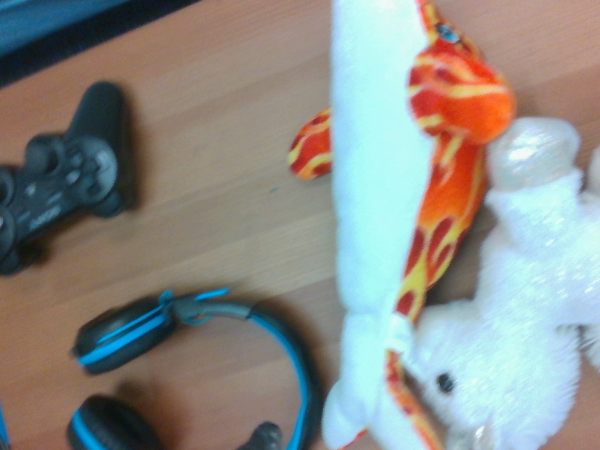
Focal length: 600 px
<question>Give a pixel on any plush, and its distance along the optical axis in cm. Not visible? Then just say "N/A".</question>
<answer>[385, 185], 31.5 centimetres</answer>
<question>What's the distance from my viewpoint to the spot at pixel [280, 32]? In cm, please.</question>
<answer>The distance between the lens and the spot at pixel [280, 32] is 41.7 centimetres.</answer>
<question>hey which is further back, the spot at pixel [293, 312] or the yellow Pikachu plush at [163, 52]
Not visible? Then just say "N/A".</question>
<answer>N/A</answer>
